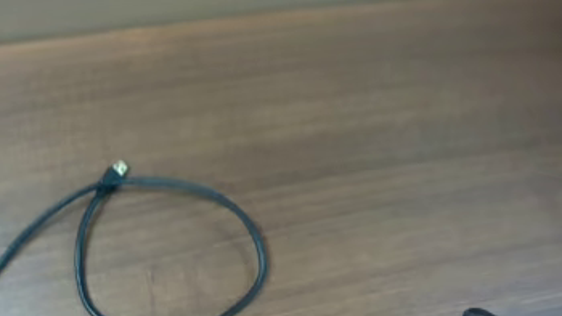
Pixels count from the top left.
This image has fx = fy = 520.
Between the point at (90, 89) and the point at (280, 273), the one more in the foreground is the point at (280, 273).
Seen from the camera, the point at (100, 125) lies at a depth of 496 mm.
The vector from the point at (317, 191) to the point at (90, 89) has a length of 253 mm.
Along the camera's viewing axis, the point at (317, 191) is 492 mm out.
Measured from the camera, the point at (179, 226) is 450 mm away.
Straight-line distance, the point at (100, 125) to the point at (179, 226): 136 mm.
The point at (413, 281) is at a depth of 456 mm.
